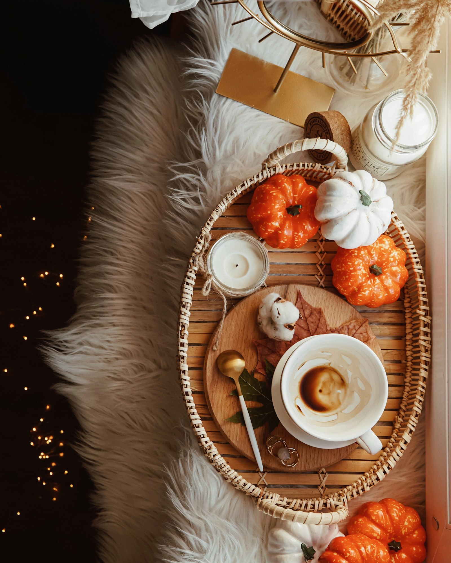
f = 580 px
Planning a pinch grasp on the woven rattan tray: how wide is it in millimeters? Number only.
268
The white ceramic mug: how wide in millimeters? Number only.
103
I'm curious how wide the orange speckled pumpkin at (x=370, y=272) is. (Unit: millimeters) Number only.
78
